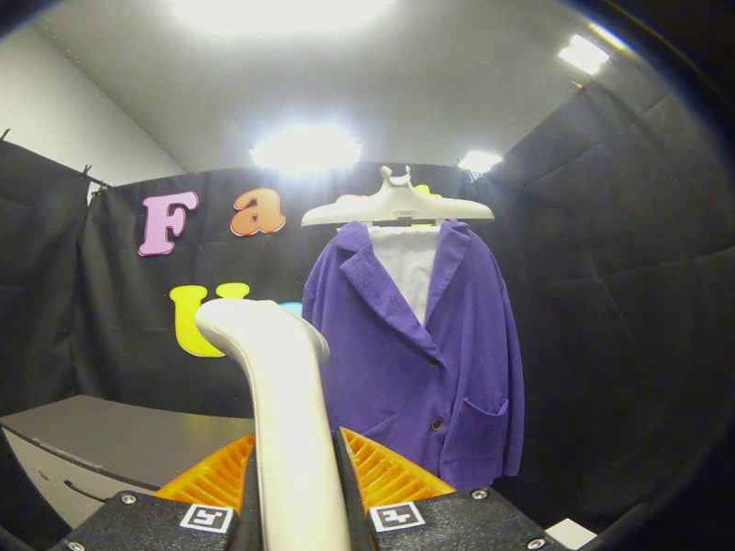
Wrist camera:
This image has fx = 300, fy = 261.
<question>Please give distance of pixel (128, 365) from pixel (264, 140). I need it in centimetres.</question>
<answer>About 243.2 cm apart.</answer>
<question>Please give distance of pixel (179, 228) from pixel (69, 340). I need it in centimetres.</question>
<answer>About 68.4 cm apart.</answer>
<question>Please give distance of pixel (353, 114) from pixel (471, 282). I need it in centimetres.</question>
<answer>About 236.3 cm apart.</answer>
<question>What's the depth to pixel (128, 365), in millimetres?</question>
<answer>Pixel (128, 365) sits about 783 mm away.</answer>
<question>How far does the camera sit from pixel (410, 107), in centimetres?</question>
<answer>It's about 219.7 cm away.</answer>
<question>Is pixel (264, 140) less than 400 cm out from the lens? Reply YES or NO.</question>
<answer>YES</answer>
